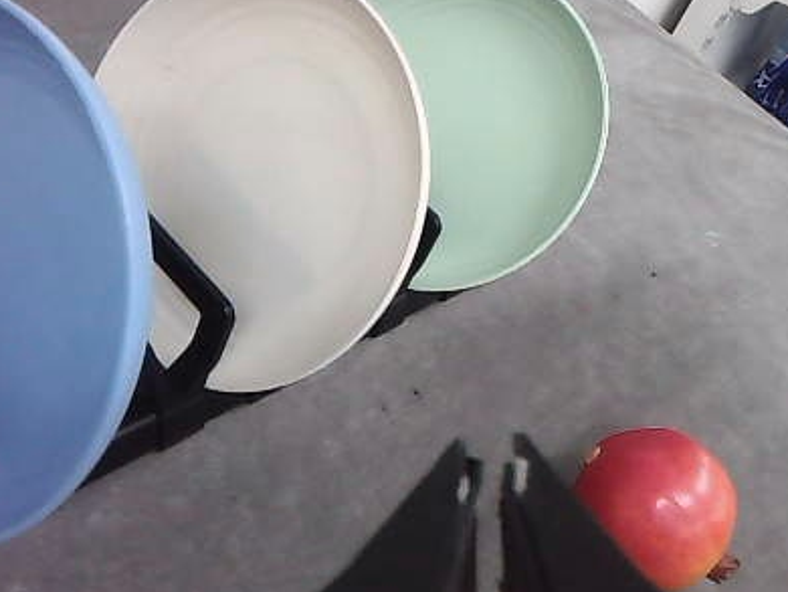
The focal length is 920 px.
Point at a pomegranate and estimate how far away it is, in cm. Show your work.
Pixel: (657, 489)
Edges: (612, 437), (730, 575)
Apparent size = √((730 − 612)² + (575 − 437)²) = 182 px
Real size ≈ 9.6 cm
Depth = focal length × real size / apparent size = 920 × 9.6 / 182 = 48.5 cm
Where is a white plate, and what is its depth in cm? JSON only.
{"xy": [263, 93], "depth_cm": 46.1}
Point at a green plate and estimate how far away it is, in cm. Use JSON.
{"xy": [506, 63], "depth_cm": 56.0}
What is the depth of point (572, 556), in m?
0.092
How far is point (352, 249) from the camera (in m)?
0.437
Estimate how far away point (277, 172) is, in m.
0.457
